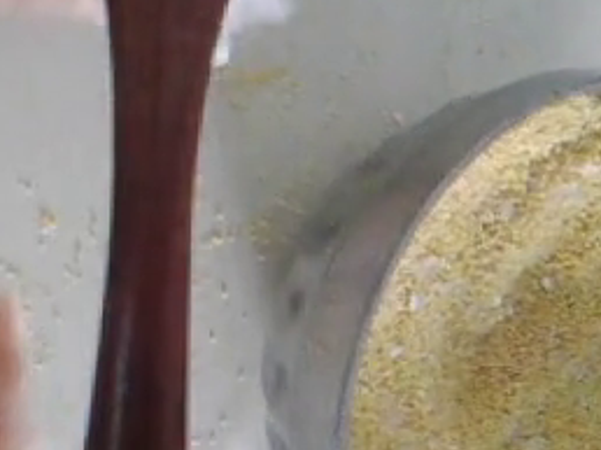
Query: Find the distance between the point at (406, 276) and the wooden spoon at pixel (147, 231). [inches] Roughly is fine.
Result: 6 inches.
Query: What's the depth of the point at (406, 276) in this frame, in inches? Roughly is fine.
Result: 10 inches.
Query: Range to the wooden spoon at pixel (147, 231), in inches? Roughly is fine.
Result: 4 inches.
